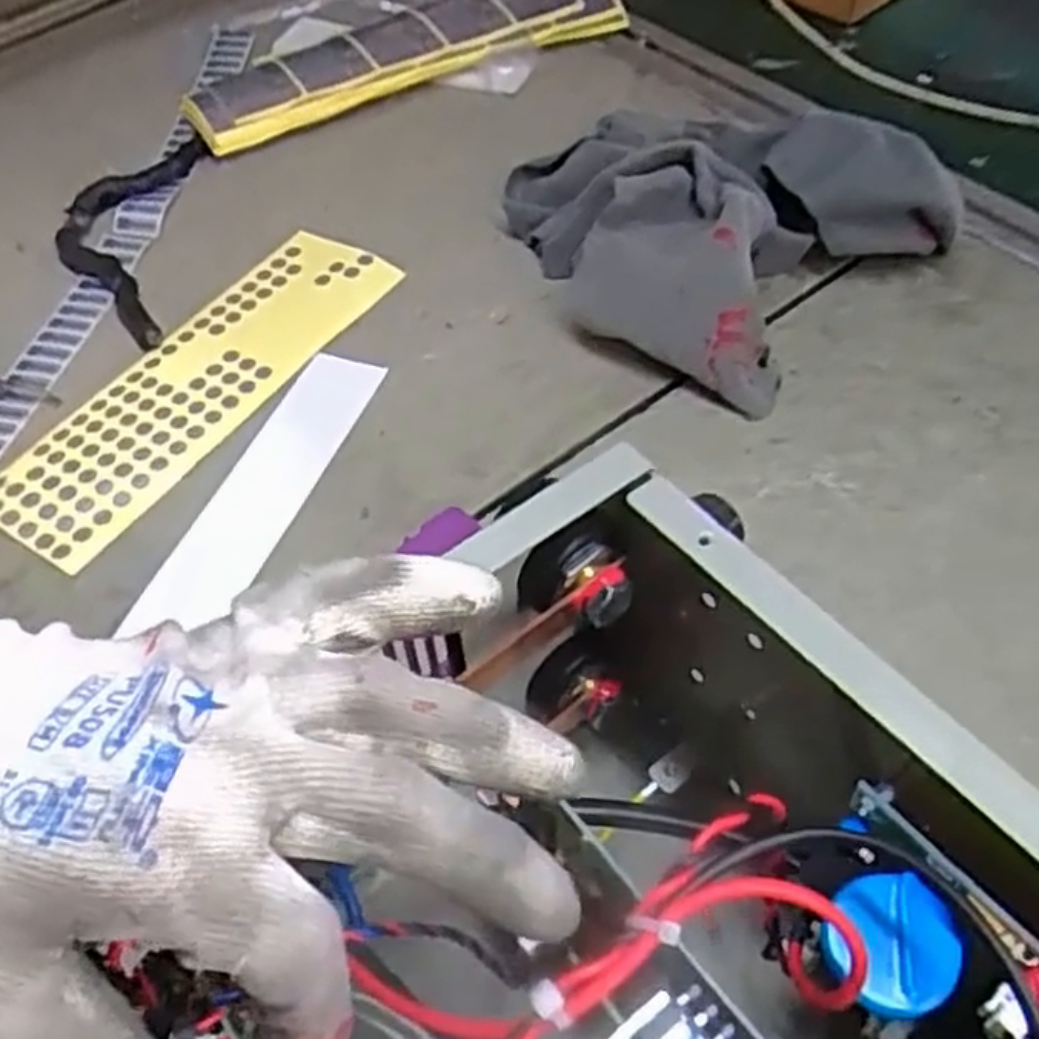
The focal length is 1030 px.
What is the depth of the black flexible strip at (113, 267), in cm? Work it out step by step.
Edges: (197, 135), (142, 351)
Real size ≈ 13.6 cm
Size in pixels = √((197 - 142)² + (351 - 135)²) = 223 px
Distance from the camera = focal length · real size / size in pixels = 1030 · 13.6 / 223 = 62.8 cm
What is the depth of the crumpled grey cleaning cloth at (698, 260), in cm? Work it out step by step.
Edges: (501, 209), (963, 209)
Real size ≈ 27.0 cm
Size in pixels = 963 - 501 = 462 px
Distance from the camera = focal length · real size / size in pixels = 1030 · 27.0 / 462 = 60.2 cm
